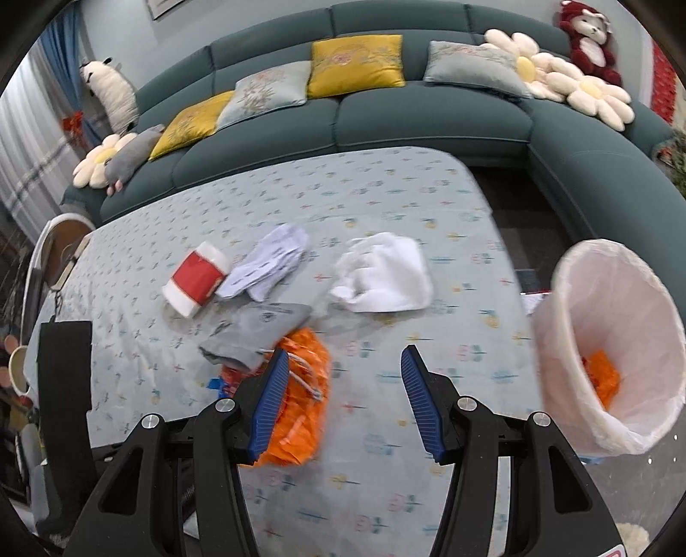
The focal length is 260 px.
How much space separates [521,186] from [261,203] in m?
1.142

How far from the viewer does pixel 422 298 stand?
9.15 inches

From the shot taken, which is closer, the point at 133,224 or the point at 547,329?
the point at 547,329

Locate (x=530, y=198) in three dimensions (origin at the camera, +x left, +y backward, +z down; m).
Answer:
(-0.812, -0.907, -0.395)

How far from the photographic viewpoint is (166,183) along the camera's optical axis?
0.886 m

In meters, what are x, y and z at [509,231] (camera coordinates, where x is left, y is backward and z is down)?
(-0.608, -0.832, -0.210)

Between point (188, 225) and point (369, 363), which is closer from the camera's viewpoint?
point (369, 363)

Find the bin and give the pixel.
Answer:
[609,356]

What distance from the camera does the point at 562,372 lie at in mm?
154

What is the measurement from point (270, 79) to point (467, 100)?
80.6 cm

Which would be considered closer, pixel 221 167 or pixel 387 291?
pixel 387 291

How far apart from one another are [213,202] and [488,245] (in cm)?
46.3

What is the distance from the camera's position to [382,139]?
0.743 metres

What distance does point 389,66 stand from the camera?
775 mm

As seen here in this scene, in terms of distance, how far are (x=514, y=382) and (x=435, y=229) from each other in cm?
19.1

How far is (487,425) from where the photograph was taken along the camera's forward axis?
65 mm

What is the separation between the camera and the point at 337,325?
0.804ft

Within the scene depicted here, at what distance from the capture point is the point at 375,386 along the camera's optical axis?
205mm
